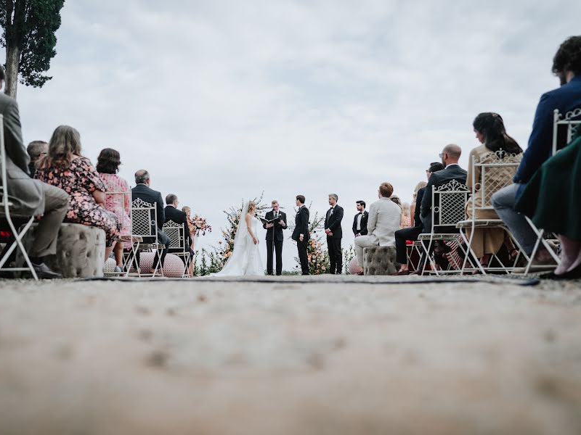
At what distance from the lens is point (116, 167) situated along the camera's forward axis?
25.0 feet

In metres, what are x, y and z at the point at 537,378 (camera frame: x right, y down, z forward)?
(0.48, 0.31, 1.05)

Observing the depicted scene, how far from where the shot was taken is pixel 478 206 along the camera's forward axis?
225 inches

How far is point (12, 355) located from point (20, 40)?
17.4 metres

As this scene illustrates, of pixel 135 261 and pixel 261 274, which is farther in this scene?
pixel 261 274

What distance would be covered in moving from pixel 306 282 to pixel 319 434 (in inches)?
131

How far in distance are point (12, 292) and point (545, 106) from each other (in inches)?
160

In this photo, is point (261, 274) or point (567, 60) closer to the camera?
point (567, 60)

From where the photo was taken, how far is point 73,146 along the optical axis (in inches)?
226

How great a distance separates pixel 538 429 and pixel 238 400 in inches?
18.6

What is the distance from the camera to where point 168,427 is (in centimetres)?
81

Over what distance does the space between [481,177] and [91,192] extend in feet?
14.0

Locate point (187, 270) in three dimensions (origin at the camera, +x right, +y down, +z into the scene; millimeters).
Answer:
(-2278, 1167, 11895)

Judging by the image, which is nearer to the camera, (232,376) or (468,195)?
(232,376)

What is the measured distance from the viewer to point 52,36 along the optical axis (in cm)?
1635

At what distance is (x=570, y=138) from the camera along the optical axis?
417 centimetres

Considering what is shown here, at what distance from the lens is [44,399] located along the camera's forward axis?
2.99 ft

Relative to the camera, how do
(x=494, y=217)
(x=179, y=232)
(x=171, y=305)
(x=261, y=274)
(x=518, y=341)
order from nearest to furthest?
(x=518, y=341)
(x=171, y=305)
(x=494, y=217)
(x=179, y=232)
(x=261, y=274)

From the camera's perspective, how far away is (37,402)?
0.90 metres

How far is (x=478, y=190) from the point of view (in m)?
5.83

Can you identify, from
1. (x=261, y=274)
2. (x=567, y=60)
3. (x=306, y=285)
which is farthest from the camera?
(x=261, y=274)

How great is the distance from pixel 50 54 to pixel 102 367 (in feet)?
57.5

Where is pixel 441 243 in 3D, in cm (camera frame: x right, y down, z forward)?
(232, 41, 828)
